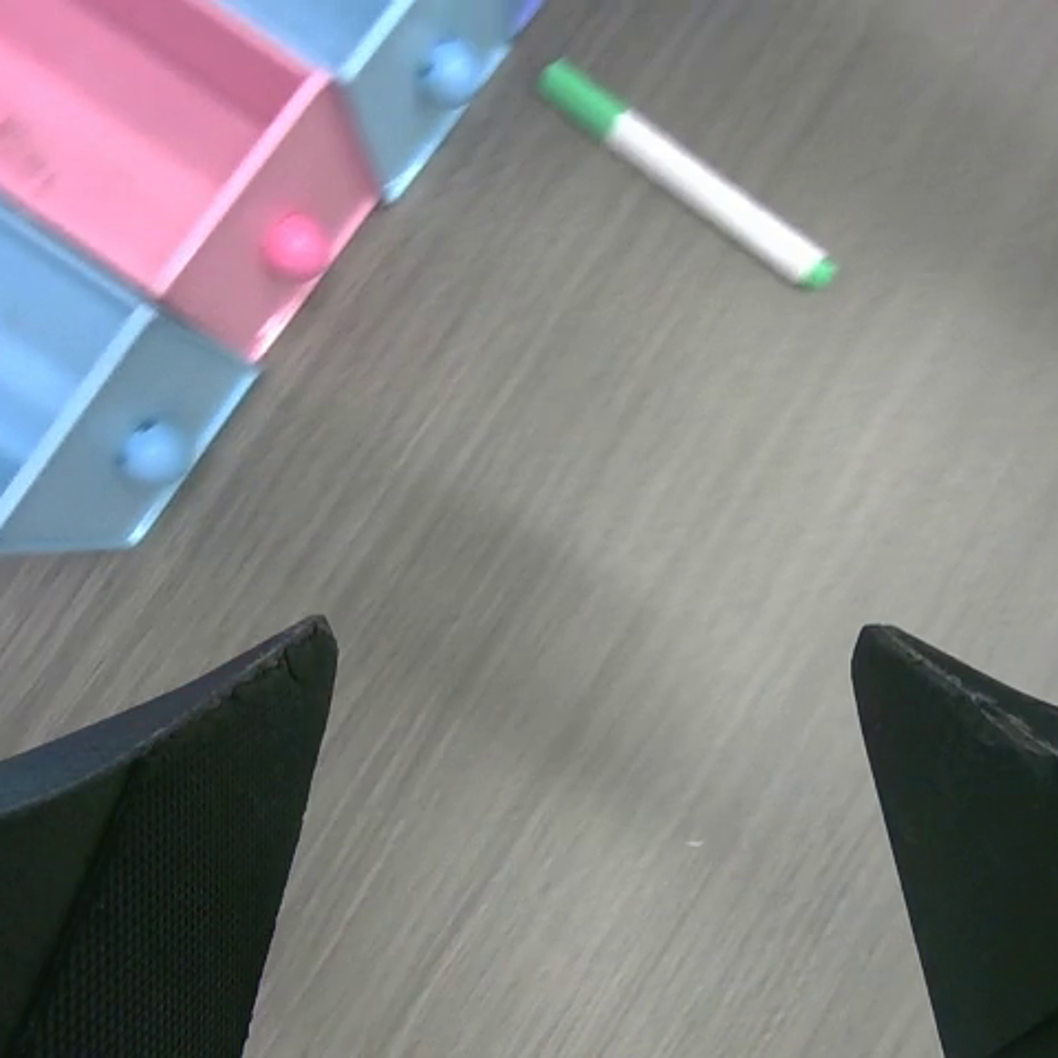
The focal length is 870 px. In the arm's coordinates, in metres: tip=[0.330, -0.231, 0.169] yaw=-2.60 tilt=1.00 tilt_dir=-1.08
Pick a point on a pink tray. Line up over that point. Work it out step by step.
Pink tray: pixel (146, 126)
Where the gripper would land: (574, 639)
Error right in the picture ≈ -0.147 m
Error up in the picture ≈ 0.174 m
Picture right, in the arm's axes = (cos(yaw), sin(yaw)) = (cos(-2.60), sin(-2.60)) = (-0.857, -0.516)
Picture up, in the arm's axes = (-sin(yaw), cos(yaw)) = (0.516, -0.857)
Move = error right × picture right + error up × picture up = -0.147 × (-0.857, -0.516) + 0.174 × (0.516, -0.857) = (0.216, -0.073) m
Goal = tip + move = (0.330, -0.231) + (0.216, -0.073) = (0.546, -0.304) m
Length of the move = √(0.216² + (-0.073)²) = 0.228 m
Lined up to begin with (within 0.02 m)? 0.228 ≥ 0.02, so no
